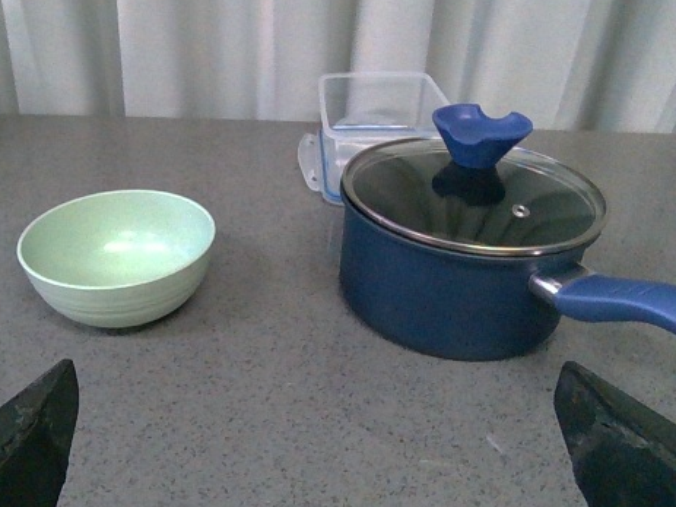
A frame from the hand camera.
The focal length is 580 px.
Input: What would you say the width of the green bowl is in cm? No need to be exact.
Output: About 12 centimeters, judging by the image.
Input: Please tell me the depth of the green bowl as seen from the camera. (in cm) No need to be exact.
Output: 46 centimeters.
